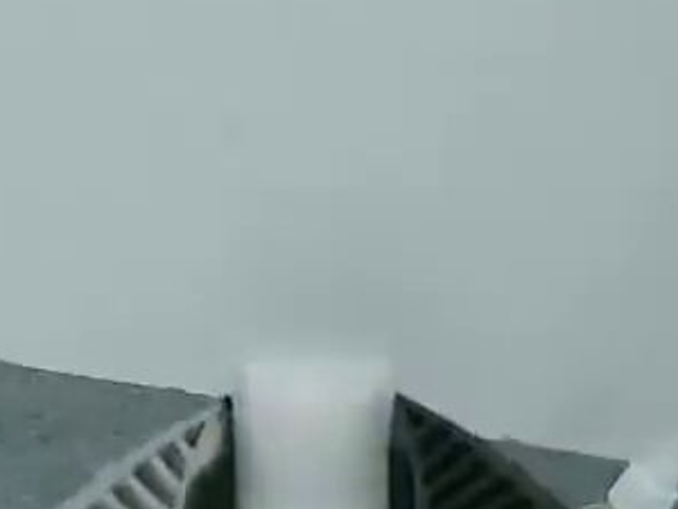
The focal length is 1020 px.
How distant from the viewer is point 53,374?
24.04 inches

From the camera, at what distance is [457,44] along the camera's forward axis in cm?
59.1

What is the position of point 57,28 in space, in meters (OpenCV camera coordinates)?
(-0.160, -0.129, 0.587)

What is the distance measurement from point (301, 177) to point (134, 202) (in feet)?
0.35

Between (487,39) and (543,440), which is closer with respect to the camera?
(487,39)

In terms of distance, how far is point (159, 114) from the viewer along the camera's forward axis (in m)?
0.62

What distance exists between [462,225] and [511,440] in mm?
179

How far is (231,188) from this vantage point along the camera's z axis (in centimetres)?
64.8

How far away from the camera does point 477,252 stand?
67.1 cm

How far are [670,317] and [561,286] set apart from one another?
0.264ft

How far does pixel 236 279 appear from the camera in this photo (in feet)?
2.23

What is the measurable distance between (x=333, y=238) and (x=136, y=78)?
160mm

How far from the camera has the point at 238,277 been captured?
26.77 inches

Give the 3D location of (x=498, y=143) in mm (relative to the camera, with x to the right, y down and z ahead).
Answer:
(98, -68, 627)

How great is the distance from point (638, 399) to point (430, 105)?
0.28 metres

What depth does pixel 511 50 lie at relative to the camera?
0.59 metres

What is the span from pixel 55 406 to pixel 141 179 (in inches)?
5.88

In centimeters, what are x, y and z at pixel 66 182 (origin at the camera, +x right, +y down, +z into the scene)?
(-17.0, -4.5, 64.3)

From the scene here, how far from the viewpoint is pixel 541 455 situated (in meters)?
0.71
